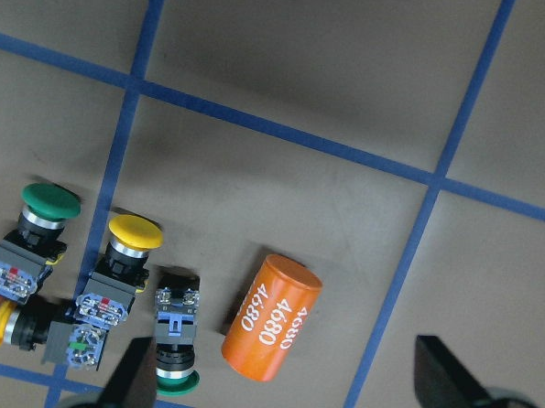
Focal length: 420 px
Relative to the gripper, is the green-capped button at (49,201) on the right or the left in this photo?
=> left
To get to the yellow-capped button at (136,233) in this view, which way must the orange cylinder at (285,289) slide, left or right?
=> left
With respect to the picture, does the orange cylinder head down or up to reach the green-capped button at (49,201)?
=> up
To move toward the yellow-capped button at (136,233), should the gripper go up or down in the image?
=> up
